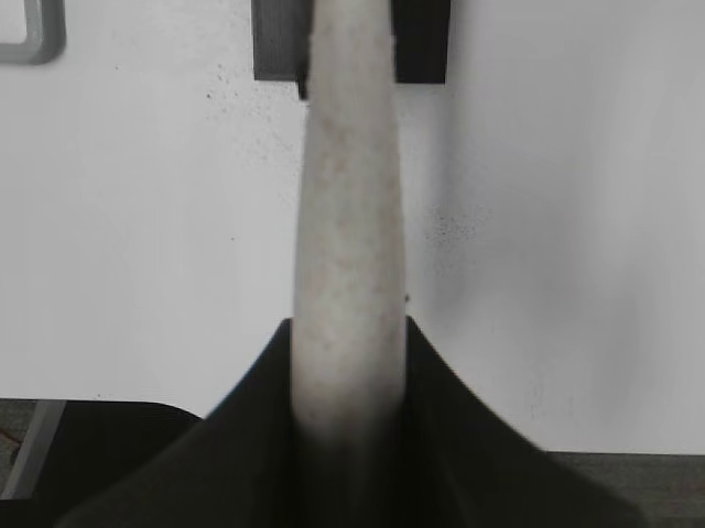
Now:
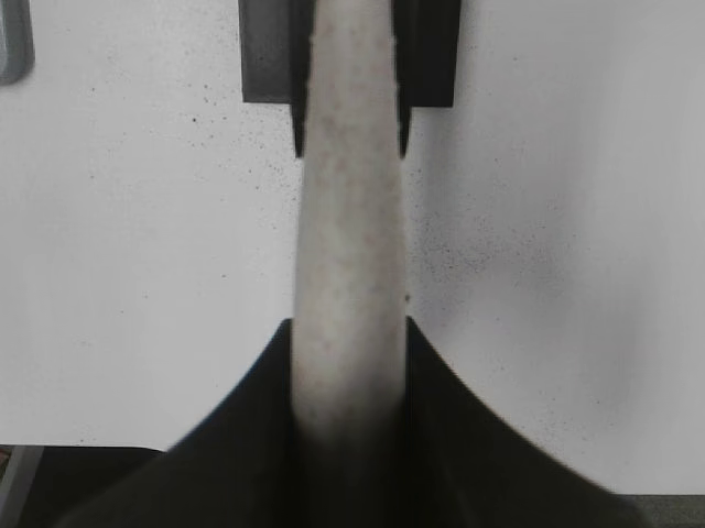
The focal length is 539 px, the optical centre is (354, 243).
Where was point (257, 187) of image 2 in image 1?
[265, 160]
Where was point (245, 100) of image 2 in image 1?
[255, 78]
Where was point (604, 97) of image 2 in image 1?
[583, 77]
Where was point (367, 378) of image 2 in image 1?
moved
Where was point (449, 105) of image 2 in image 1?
[442, 81]
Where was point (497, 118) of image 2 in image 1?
[485, 96]
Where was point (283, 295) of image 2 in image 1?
[288, 261]
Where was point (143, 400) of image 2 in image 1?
[159, 359]
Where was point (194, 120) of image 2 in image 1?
[208, 96]
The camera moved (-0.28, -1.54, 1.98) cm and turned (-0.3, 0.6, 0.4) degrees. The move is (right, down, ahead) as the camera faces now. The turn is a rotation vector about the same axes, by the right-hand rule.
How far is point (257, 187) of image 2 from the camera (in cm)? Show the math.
In image 1: (265, 160)
Lens distortion: small
With the camera's turn undone = (265, 160) rotated by (0.3, -0.6, -0.4) degrees = (259, 158)
Disparity in y = 158 − 187 = -29 px
Pixels from centre = 158 − 243 = -85 px
Depth = (focal length × move down − pixels from centre × move ahead) / disparity = (539 × (-1.54) − (-85) × 1.98) / (-29) = (-830.06 − (-168.3)) / (-29) = -661.76 / (-29) = 22.8 cm
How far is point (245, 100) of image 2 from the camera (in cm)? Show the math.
In image 1: (255, 78)
Lens distortion: small
With the camera's turn undone = (255, 78) rotated by (0.3, -0.6, -0.4) degrees = (248, 75)
Disparity in y = 75 − 100 = -25 px
Pixels from centre = 75 − 243 = -168 px
Depth = (focal length × move down − pixels from centre × move ahead) / disparity = (539 × (-1.54) − (-168) × 1.98) / (-25) = (-830.06 − (-332.64)) / (-25) = -497.42 / (-25) = 19.9 cm
